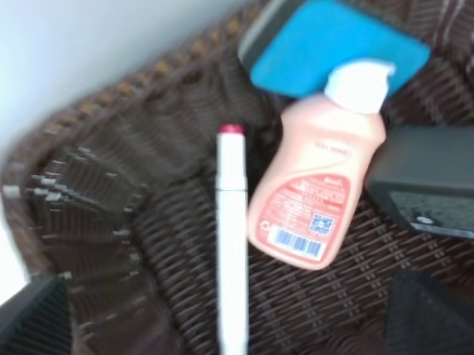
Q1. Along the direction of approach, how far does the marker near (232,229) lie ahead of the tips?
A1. 14.5 cm

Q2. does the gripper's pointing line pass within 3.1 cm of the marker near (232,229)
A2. no

